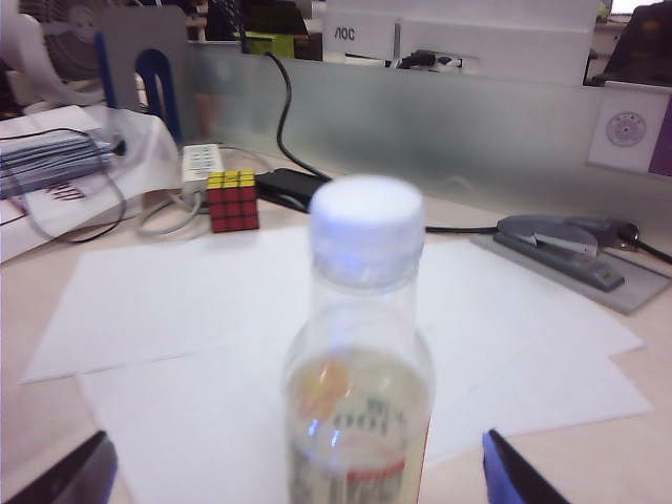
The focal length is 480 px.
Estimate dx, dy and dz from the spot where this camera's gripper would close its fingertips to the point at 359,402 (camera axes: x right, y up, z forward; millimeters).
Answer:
(15, -20, 83)

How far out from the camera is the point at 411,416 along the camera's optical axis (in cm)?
18.4

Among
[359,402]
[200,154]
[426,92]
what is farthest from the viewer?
[200,154]

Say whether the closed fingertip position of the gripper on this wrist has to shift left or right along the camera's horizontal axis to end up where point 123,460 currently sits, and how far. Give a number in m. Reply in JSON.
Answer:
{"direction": "left", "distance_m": 0.130}

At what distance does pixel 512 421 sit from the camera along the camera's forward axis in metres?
0.326

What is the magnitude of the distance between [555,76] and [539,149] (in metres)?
0.147

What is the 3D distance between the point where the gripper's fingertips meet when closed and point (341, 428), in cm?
8.9

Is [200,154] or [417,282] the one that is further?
[200,154]

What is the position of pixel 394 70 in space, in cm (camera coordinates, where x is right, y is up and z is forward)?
(6.9, 23.8, 63.6)

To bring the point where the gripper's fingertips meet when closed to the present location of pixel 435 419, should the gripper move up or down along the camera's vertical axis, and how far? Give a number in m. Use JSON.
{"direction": "down", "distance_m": 0.079}

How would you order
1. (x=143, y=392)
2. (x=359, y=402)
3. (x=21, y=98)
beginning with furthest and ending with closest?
(x=21, y=98), (x=143, y=392), (x=359, y=402)

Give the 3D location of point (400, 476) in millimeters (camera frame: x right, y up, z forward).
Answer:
(23, -89, 190)

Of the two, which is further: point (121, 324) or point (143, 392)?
point (121, 324)

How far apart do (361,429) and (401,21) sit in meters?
0.764

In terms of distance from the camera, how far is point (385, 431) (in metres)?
0.179

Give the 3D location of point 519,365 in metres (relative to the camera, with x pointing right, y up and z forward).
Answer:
(0.138, -0.090, 0.373)

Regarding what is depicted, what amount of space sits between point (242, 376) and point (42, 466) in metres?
0.136

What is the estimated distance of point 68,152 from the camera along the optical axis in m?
0.639

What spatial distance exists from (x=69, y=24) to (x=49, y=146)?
0.399m

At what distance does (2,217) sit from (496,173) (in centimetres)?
59.6

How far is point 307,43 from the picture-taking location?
3.454 feet

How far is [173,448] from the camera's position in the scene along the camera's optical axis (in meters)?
0.311

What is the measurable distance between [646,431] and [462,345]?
0.135m

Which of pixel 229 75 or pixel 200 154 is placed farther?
pixel 229 75

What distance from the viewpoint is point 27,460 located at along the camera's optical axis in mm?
305

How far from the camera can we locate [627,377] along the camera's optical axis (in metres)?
0.362

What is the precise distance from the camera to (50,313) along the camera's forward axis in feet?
1.451
